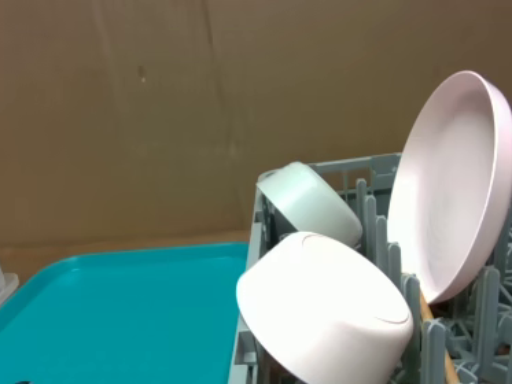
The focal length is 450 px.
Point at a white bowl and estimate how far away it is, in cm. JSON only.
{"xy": [321, 303], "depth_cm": 24.6}
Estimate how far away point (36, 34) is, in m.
0.581
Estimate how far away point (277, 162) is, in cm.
60.7
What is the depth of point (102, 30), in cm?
56.5
